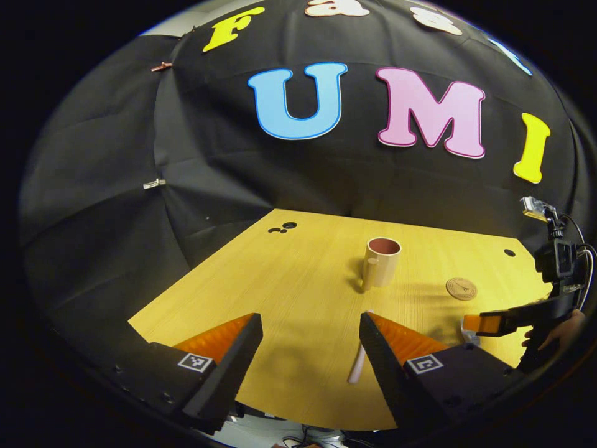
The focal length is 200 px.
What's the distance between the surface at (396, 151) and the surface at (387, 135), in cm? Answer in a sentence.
The real-world distance between the surface at (396, 151) and the surface at (387, 135) is approximately 6.1 centimeters.
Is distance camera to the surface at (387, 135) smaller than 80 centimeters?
Yes.
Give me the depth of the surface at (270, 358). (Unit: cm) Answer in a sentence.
The estimated depth of the surface at (270, 358) from the camera is 26.4 centimeters.
